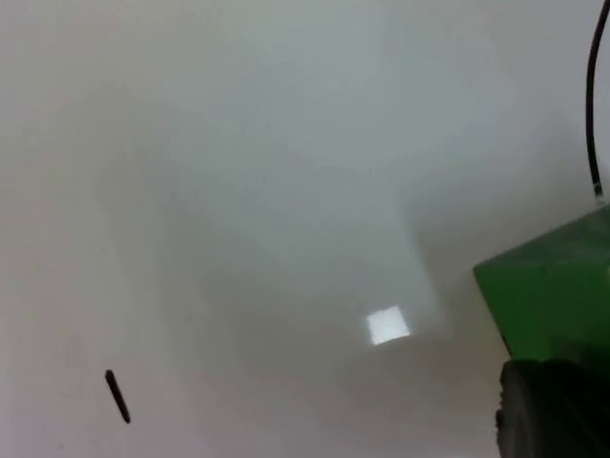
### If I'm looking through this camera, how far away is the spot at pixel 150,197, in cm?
14.3 cm

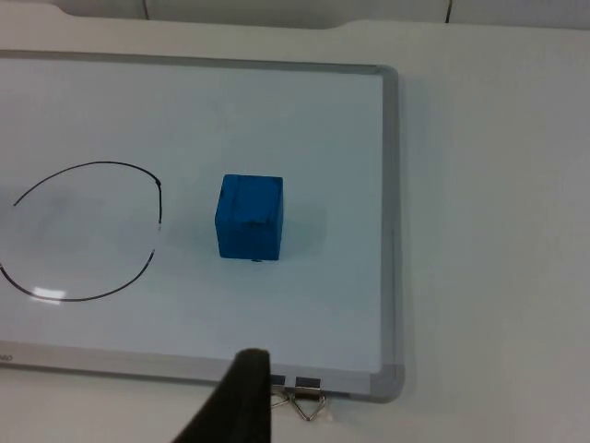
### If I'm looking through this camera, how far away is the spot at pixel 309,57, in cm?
65.2 cm

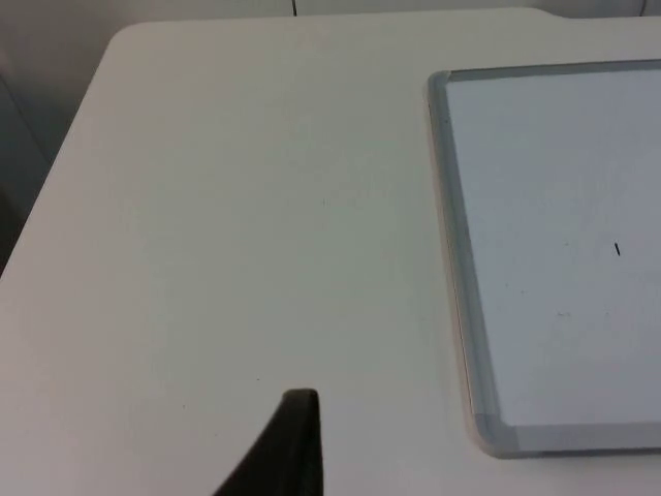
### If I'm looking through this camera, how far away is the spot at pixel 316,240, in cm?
50.8 cm

